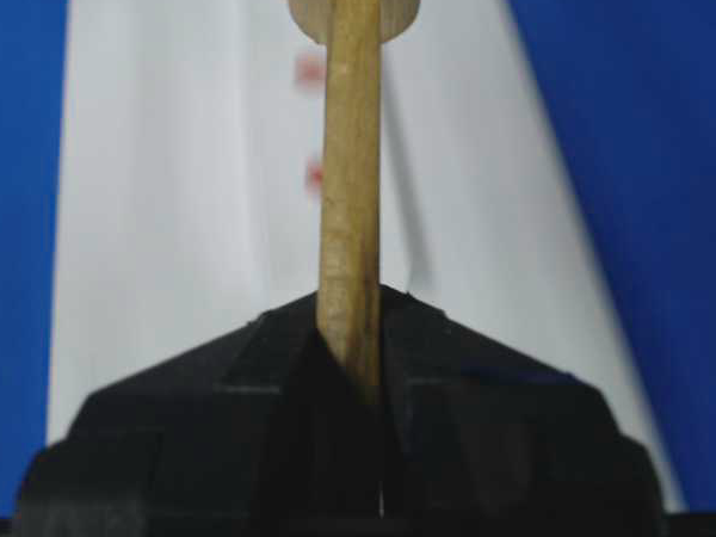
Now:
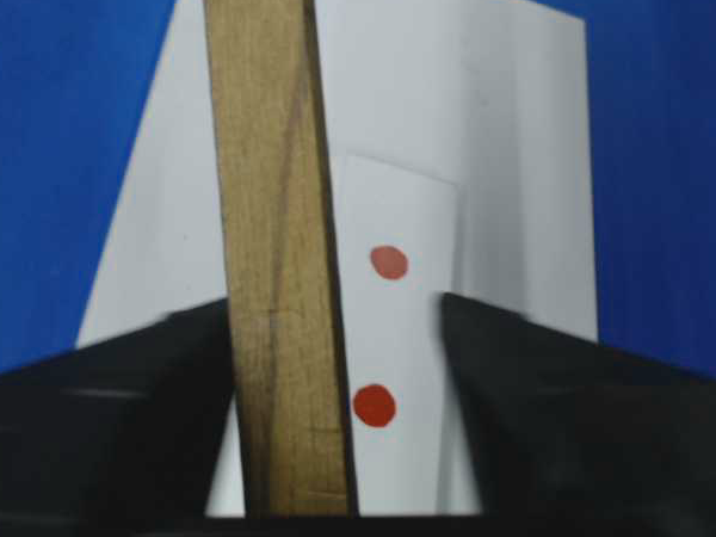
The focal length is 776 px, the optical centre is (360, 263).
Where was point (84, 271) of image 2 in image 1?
[63, 27]
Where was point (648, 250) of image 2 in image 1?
out of view
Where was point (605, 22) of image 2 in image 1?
out of view
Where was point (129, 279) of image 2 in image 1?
[100, 23]
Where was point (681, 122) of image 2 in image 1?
out of view
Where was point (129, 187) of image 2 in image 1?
out of view
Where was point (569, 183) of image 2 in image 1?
out of view
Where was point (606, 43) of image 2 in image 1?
out of view
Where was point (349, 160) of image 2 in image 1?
out of view
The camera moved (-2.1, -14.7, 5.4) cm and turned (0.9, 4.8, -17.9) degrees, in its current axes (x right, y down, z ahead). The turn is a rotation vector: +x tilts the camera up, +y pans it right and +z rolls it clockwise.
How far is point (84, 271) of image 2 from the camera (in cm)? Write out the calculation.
In image 1: (63, 27)
Lens distortion: small
Without the rotation = (63, 27) rotated by (-0.9, -4.8, 17.9) degrees = (78, -59)
Shift in y = -59 - 271 = -330 px
Pixels from centre = -59 - 263 = -322 px
Depth = (focal length · move down - pixels from centre · move ahead) / shift = (776 · (-14.7) - (-322) · 5.4) / (-330) = (-11407.2 - (-1738.8)) / (-330) = -9668.4 / (-330) = 29.3 cm
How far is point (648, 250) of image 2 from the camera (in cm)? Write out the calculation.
In image 1: out of view, so can't triangulate
Depth ≈ 38.5 cm
